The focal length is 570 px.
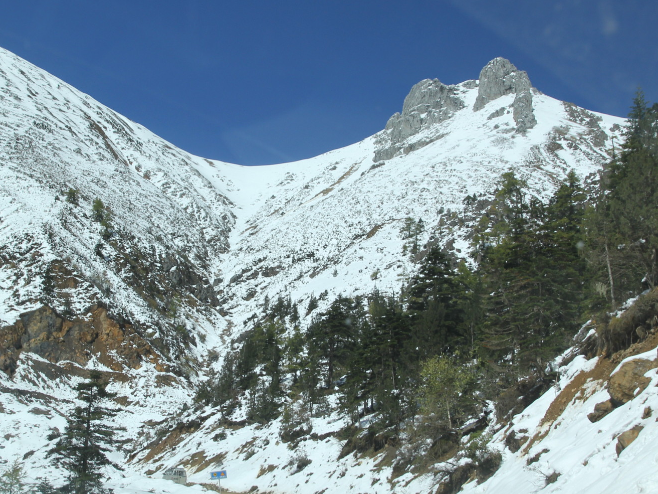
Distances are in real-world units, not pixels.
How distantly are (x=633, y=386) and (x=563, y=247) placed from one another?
20094 millimetres

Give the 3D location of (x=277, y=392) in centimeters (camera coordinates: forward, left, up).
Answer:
(6481, 595, -1666)

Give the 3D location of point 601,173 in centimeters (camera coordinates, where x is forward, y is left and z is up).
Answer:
(5767, -2654, 724)

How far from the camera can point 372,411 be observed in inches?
1904

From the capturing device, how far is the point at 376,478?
36.4 metres

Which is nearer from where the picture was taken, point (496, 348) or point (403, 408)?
point (496, 348)

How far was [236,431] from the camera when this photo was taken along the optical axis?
2485 inches

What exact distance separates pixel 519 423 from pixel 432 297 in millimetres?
24509

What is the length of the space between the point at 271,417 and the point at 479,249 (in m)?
35.9

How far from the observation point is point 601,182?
4426cm

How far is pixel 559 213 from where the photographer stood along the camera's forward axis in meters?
40.9

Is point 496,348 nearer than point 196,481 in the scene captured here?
Yes

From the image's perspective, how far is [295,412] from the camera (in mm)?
57853

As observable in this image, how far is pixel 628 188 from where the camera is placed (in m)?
28.1

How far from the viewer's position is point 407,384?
42.8 m

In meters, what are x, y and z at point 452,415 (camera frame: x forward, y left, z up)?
(31.19, -6.55, -9.04)

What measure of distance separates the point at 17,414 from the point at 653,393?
62487 millimetres

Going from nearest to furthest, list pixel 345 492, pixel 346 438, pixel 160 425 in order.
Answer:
pixel 345 492 → pixel 346 438 → pixel 160 425

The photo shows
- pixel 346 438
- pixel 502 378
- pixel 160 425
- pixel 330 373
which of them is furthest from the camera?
pixel 160 425

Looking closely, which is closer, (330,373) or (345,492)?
(345,492)

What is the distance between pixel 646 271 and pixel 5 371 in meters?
68.3

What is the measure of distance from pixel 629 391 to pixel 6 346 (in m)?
73.2
